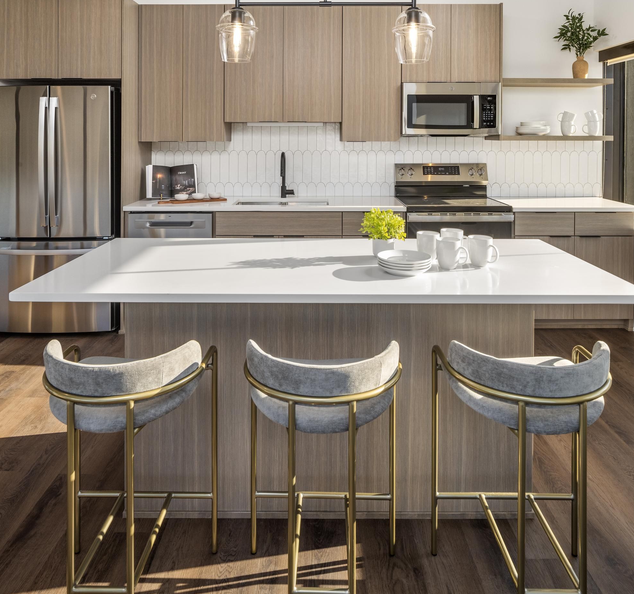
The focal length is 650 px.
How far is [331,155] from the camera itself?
204 inches

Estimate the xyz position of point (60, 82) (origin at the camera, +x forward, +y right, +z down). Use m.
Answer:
(4.59, -1.81, -1.52)

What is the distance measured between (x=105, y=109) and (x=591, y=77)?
12.2 feet

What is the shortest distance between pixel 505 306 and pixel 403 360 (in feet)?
1.29

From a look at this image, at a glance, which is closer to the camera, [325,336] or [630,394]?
[325,336]

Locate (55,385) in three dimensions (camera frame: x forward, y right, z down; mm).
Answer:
(1708, -679, 229)

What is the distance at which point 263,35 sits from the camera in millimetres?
4719

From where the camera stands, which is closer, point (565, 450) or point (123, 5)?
point (565, 450)

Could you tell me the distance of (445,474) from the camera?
2323mm

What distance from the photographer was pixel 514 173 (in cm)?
521

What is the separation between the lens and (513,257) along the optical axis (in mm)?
2514

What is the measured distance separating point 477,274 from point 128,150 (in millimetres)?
3298

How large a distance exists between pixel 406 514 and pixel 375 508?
12 centimetres

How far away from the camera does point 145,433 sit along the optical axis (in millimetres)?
2311

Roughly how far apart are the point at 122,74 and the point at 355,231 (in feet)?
6.43

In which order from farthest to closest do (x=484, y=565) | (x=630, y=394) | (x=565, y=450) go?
(x=630, y=394)
(x=565, y=450)
(x=484, y=565)

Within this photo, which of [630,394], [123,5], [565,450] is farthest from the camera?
[123,5]

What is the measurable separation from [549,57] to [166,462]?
172 inches

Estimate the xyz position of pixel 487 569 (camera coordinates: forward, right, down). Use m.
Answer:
(2.05, 0.53, 0.85)

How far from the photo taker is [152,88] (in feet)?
15.7

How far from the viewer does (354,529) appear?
1.72m

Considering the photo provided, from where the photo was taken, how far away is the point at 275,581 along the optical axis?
2004 millimetres

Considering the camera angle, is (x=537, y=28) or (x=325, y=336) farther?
(x=537, y=28)
